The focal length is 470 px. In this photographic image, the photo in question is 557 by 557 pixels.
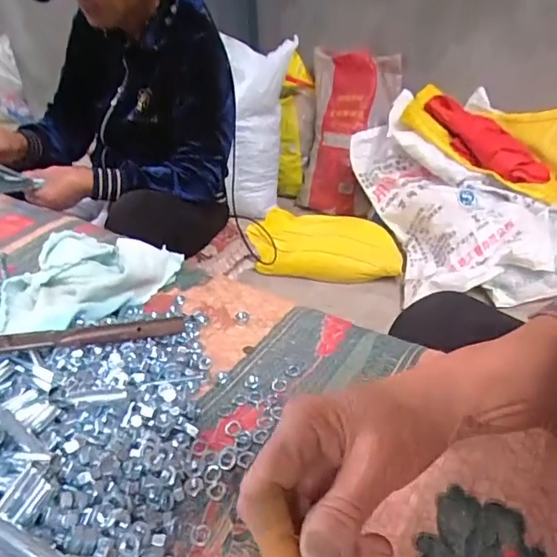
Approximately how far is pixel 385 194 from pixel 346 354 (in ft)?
4.297

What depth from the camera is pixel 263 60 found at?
1.692 metres

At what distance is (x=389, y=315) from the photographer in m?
1.579

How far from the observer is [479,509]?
29.5cm

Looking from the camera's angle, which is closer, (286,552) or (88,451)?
(286,552)

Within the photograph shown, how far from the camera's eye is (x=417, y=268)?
1.515m

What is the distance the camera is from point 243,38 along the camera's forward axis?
1.950 meters

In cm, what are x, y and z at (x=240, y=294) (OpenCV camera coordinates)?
(-4.2, 1.8, 52.1)

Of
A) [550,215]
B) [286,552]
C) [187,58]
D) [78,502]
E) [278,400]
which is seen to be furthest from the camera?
[550,215]

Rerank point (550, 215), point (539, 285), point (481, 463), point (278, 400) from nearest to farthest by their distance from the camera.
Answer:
point (481, 463)
point (278, 400)
point (539, 285)
point (550, 215)

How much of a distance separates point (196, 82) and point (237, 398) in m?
0.709

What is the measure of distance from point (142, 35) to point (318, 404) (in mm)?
855

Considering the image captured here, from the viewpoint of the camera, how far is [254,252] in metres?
1.209

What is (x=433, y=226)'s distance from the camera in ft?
4.976

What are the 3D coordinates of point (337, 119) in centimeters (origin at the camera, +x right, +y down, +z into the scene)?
(23.7, -63.7, 189.5)

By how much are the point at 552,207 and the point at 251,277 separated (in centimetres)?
102.9

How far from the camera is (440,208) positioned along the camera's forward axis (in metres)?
1.518

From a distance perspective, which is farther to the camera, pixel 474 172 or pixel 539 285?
pixel 474 172

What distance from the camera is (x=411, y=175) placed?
162.1cm

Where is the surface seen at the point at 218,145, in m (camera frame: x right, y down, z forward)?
(-0.120, -0.264, 0.945)

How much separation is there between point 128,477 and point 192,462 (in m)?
0.048

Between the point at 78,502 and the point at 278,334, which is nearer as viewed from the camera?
the point at 78,502

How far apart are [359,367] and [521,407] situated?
0.153 metres
